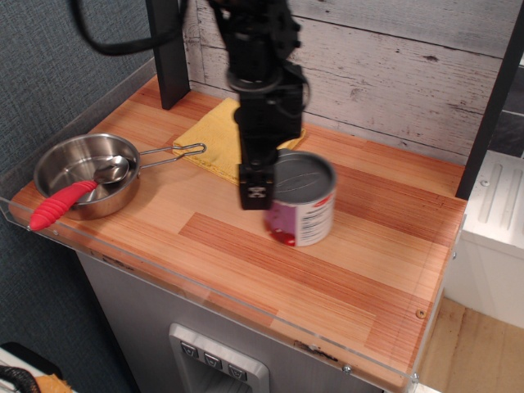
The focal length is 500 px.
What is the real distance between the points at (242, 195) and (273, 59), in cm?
10.5
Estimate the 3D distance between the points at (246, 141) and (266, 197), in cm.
5.3
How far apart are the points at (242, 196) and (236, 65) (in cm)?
10.0
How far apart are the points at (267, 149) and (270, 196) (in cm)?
4.2
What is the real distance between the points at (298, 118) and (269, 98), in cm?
2.8
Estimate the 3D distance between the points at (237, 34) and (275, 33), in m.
0.03
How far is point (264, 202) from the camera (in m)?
0.40
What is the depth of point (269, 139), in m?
0.37
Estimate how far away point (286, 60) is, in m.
0.34
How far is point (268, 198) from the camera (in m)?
0.40
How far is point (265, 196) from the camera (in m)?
0.40
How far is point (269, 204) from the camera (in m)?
0.40
